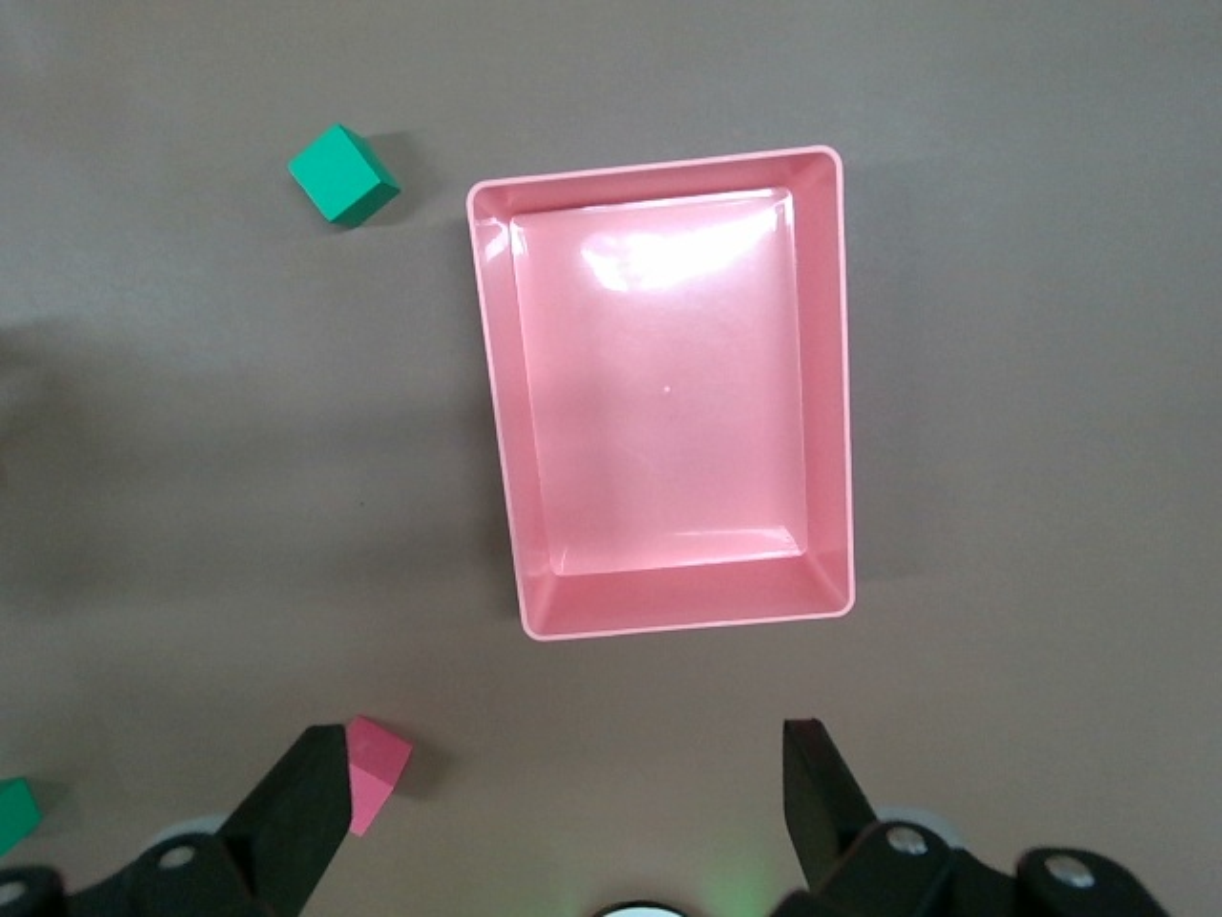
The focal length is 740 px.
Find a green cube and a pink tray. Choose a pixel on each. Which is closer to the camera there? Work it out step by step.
Green cube: at (337, 170), depth ≈ 51.6 cm
Pink tray: at (663, 300), depth ≈ 57.8 cm
Compare the depths: 51.6 < 57.8
Answer: green cube
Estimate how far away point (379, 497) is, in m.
0.62
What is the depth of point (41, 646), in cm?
66.3
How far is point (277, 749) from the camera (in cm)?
68.1
